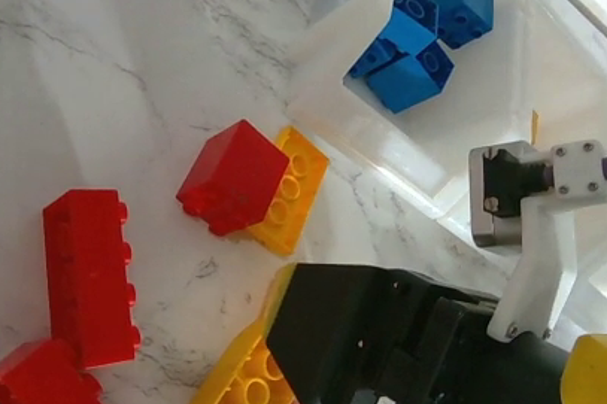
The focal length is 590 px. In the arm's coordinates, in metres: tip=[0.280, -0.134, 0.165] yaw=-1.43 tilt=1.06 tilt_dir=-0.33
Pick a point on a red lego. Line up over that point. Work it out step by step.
Red lego: pixel (234, 175)
Going straight down, the gripper lands at: (27, 378)
Error right in the image ≈ 0.075 m
Error up in the image ≈ 0.089 m
Image right, in the arm's axes = (cos(yaw), sin(yaw)) = (cos(-1.43), sin(-1.43)) = (0.140, -0.990)
Image up, in the arm's axes = (-sin(yaw), cos(yaw)) = (0.990, 0.140)
Move = error right × image right + error up × image up = 0.075 × (0.140, -0.990) + 0.089 × (0.990, 0.140) = (0.099, -0.062) m
New position = tip + move = (0.280, -0.134) + (0.099, -0.062) = (0.379, -0.196) m
Length of the move = √(0.099² + (-0.062)²) = 0.117 m
Lined up before the move (within 0.02 m)? 0.117 ≥ 0.02, so no
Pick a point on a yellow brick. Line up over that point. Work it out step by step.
Yellow brick: pixel (278, 233)
Going straight down, the gripper lands at: (27, 378)
Error right in the image ≈ 0.118 m
Error up in the image ≈ 0.075 m
Image right, in the arm's axes = (cos(yaw), sin(yaw)) = (cos(-1.43), sin(-1.43)) = (0.140, -0.990)
Image up, in the arm's axes = (-sin(yaw), cos(yaw)) = (0.990, 0.140)
Move = error right × image right + error up × image up = 0.118 × (0.140, -0.990) + 0.075 × (0.990, 0.140) = (0.091, -0.106) m
New position = tip + move = (0.280, -0.134) + (0.091, -0.106) = (0.371, -0.240) m
Length of the move = √(0.091² + (-0.106)²) = 0.140 m
Lined up before the move (within 0.02 m)? 0.140 ≥ 0.02, so no
